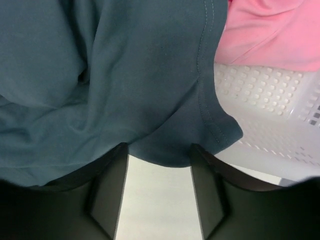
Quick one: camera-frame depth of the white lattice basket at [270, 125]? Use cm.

26.6 cm.

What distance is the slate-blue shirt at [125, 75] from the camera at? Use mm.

148 mm or so.

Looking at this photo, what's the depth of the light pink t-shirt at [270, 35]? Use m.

I'd say 0.207 m.

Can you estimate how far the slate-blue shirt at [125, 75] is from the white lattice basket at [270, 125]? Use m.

Best guess: 0.217 m.

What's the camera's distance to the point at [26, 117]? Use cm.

Approximately 23.3 cm.

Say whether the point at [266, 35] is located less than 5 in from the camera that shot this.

no

